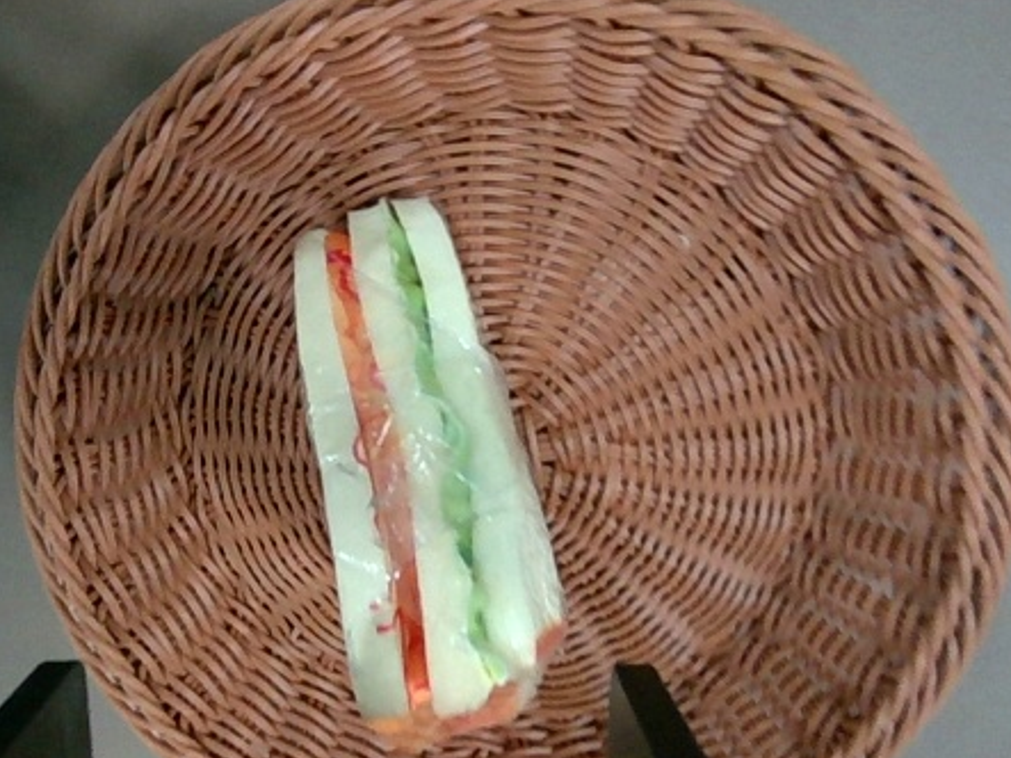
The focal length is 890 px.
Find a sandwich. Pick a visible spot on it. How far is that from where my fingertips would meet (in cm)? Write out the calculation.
Where the fingertips would meet: at (355, 676), depth ≈ 16.3 cm
Sandwich: at (423, 471), depth ≈ 21.9 cm
Forward = object depth - fingertip depth = 21.9 - 16.3 = 5.6 cm
Right of the fingertips ≈ 1.3 cm
Down from the fingertips ≈ -3.3 cm
Straight-line distance = sqrt(forward^2 + right^2 + down^2) = sqrt(5.6^2 + 1.3^2 + (-3.3)^2) = 6.6 cm
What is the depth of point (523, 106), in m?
0.270
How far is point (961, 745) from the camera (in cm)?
32.2
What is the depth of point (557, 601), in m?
0.220
